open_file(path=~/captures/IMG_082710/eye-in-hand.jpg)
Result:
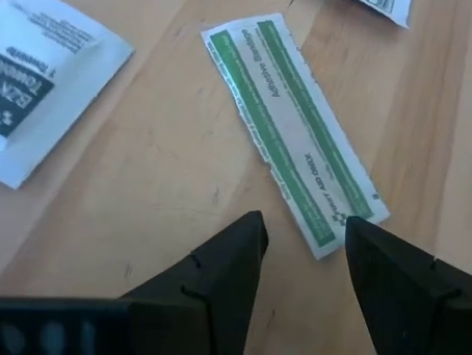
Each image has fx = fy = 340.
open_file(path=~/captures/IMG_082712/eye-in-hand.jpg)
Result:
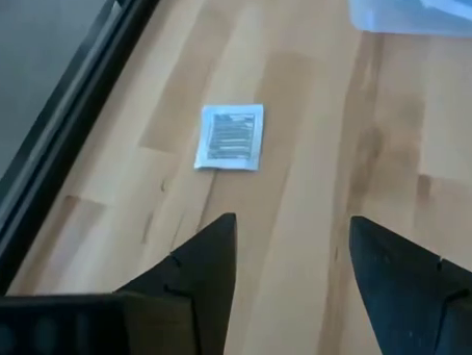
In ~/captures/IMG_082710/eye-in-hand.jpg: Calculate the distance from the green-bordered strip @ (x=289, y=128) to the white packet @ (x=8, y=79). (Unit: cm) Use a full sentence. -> The actual distance between the green-bordered strip @ (x=289, y=128) and the white packet @ (x=8, y=79) is close to 7.6 cm.
